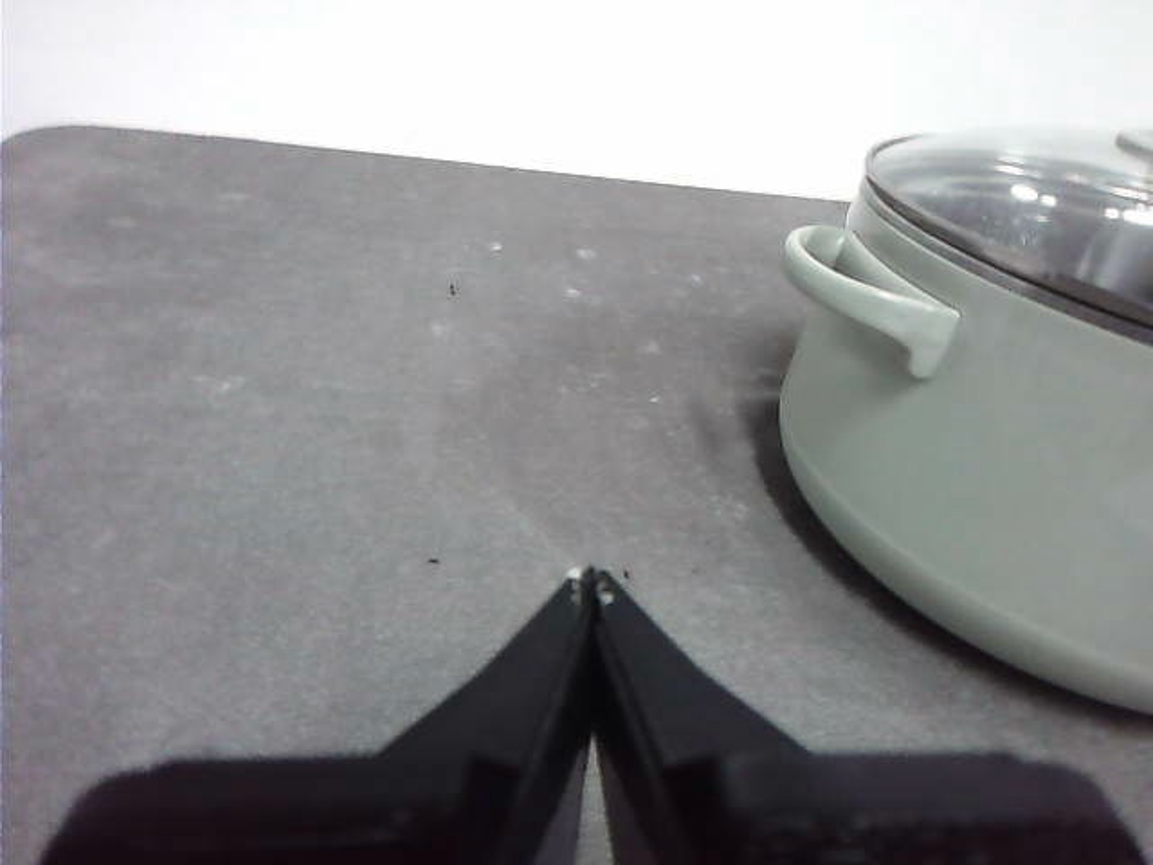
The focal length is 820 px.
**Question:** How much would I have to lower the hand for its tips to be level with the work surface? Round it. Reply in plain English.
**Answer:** The tool tip's height over the work surface is 12 centimeters.

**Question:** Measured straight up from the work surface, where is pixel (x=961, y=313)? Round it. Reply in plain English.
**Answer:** Measured up from the work surface, pixel (x=961, y=313) is at 12 centimeters.

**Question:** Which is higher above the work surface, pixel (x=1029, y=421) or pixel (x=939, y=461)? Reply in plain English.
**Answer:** Of pixel (x=1029, y=421) and pixel (x=939, y=461), pixel (x=1029, y=421) is higher.

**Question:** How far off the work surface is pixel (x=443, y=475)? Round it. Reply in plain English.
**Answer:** Measured up from the work surface, pixel (x=443, y=475) is at 0 centimeters.

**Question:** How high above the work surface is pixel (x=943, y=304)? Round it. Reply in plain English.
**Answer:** Pixel (x=943, y=304) is 12 centimeters above the work surface.

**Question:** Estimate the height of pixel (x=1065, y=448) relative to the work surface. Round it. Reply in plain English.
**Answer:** Relative to the work surface, the height of pixel (x=1065, y=448) is 10 centimeters.

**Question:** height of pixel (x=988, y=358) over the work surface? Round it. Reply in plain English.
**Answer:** Pixel (x=988, y=358) is 11 centimeters above the work surface.

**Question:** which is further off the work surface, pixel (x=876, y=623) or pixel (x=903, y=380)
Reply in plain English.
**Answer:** The one that's higher is pixel (x=903, y=380).

